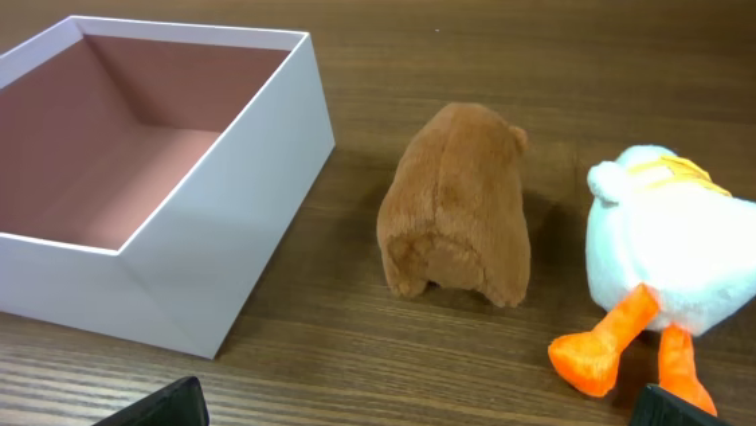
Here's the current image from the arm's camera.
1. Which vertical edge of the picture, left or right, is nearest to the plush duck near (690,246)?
right
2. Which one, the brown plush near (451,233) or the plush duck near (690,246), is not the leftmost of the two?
the plush duck
